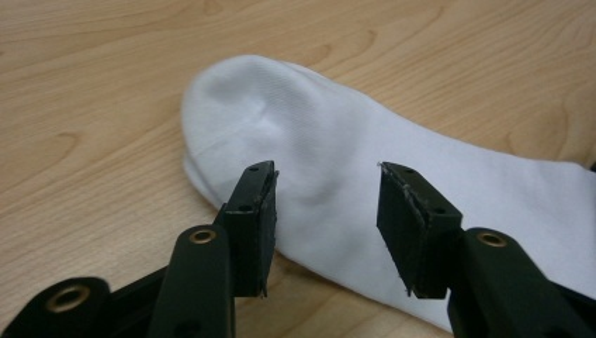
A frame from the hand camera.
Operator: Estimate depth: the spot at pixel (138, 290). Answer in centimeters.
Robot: It's roughly 6.1 cm from the lens.
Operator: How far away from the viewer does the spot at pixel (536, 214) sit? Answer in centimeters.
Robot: About 13.3 cm.
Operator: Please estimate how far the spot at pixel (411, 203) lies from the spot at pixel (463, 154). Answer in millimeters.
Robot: Close to 88 mm.
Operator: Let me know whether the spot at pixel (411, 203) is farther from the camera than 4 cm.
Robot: Yes.
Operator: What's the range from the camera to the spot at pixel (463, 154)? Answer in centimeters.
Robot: The camera is 14.6 cm from the spot at pixel (463, 154).
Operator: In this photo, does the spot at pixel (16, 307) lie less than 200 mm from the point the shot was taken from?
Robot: Yes.
